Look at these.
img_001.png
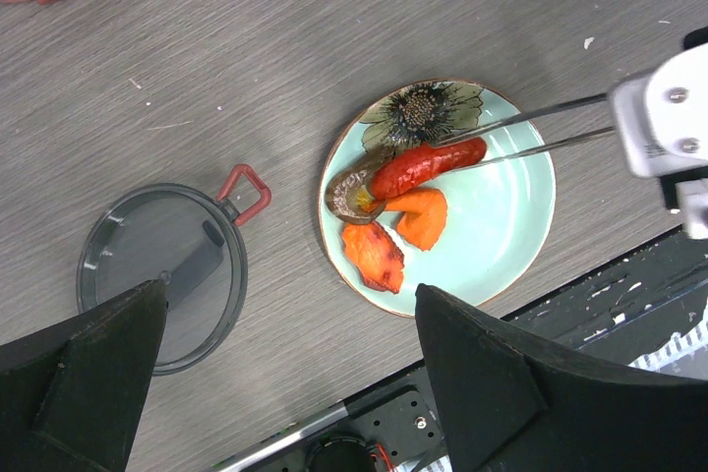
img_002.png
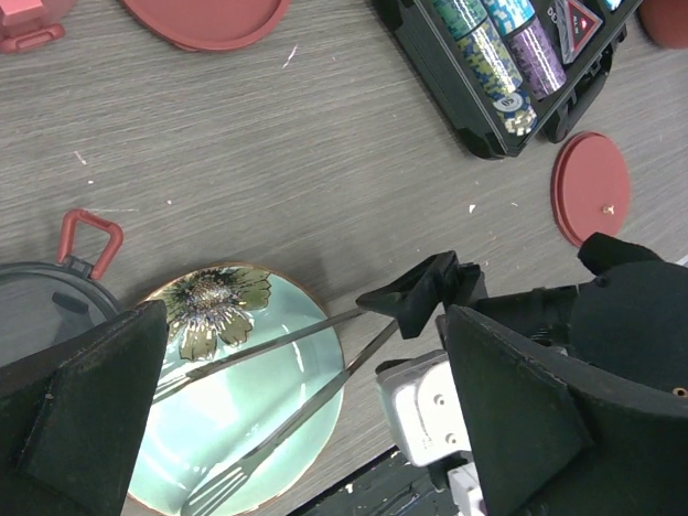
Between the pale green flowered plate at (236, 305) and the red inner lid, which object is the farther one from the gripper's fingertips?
The red inner lid
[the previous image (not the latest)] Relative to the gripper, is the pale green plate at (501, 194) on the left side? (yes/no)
No
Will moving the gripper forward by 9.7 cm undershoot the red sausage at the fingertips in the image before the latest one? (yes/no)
Yes
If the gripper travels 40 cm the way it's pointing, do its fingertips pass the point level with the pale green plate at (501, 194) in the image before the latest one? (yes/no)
Yes
